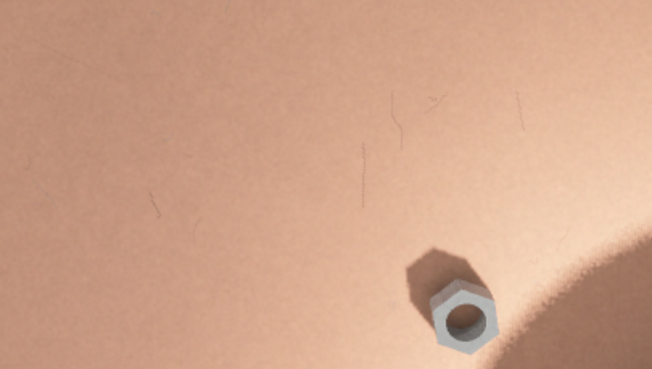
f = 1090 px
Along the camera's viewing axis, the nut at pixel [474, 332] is 22.7 centimeters out.
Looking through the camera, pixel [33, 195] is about 22.2 centimeters away.
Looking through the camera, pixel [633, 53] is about 21.6 centimeters away.
